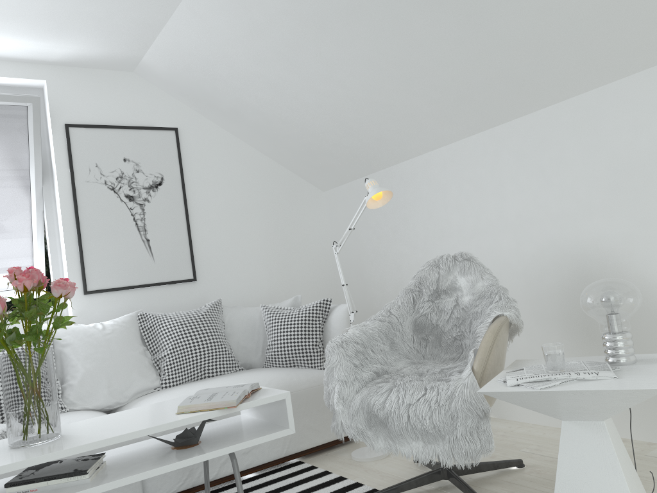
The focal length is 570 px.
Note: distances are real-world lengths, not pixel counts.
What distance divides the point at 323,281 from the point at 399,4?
7.76ft

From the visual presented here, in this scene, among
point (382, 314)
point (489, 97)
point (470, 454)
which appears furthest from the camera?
point (489, 97)

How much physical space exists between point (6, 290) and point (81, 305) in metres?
0.65

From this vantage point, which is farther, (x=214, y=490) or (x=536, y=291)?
(x=536, y=291)

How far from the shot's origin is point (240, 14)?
296cm

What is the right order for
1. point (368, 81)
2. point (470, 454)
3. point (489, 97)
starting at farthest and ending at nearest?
point (368, 81) → point (489, 97) → point (470, 454)

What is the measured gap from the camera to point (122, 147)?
372 cm

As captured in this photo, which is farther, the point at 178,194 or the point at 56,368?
the point at 178,194

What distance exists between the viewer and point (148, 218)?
376 cm

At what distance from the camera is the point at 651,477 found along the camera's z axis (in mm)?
2178

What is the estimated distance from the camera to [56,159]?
350 centimetres

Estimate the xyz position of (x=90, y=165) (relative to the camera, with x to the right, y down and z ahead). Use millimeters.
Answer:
(-1508, -509, 3600)

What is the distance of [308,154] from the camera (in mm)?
4085

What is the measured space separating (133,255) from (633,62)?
9.74 ft

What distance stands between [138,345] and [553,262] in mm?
2256

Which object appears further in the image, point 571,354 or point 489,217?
point 489,217

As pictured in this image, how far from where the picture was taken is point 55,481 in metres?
1.83

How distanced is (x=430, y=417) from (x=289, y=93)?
2184 millimetres

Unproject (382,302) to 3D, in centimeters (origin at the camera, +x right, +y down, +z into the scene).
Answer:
(39, 40, 406)

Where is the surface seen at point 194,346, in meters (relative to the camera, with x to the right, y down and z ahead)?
(-0.76, 0.57, 3.21)

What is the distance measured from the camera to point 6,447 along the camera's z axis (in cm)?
190

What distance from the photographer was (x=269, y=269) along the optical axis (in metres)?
4.21

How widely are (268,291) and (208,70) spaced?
1.59 metres
